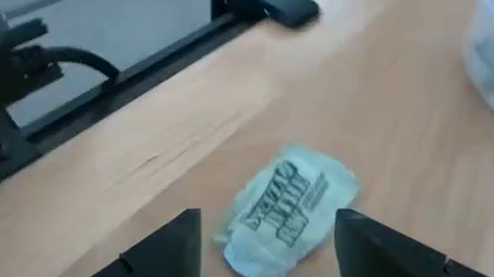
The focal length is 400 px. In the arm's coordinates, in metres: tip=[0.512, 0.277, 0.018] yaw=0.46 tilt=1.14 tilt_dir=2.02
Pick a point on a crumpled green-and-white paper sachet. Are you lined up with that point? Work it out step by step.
Crumpled green-and-white paper sachet: pixel (285, 216)
Going straight down, the gripper lands at: (263, 250)
Gap right in the picture ~ 0.008 m
Gap up in the picture ~ 0.013 m
Picture right, in the arm's axes = (cos(yaw), sin(yaw)) = (cos(0.46), sin(0.46)) = (0.896, 0.444)
Picture up, in the arm's axes = (-sin(yaw), cos(yaw)) = (-0.444, 0.896)
Move = gap right * picture right + gap up * picture up = 0.008 * (0.896, 0.444) + 0.013 * (-0.444, 0.896) = (0.001, 0.015) m
Target = tip + move = (0.512, 0.277) + (0.001, 0.015) = (0.513, 0.292) m
Distance to move = sqrt(0.001**2 + 0.015**2) = 0.015 m
Lined up (within 0.02 m)? 0.015 < 0.02, so yes
